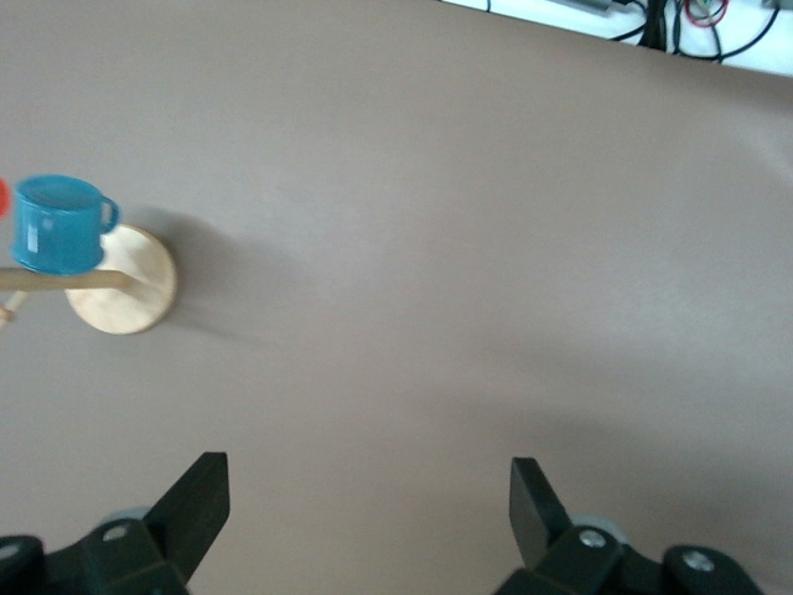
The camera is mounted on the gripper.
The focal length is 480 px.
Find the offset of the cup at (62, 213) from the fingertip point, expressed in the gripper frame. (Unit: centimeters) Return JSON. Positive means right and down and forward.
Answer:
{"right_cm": -28.1, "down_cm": -11.7, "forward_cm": 25.6}
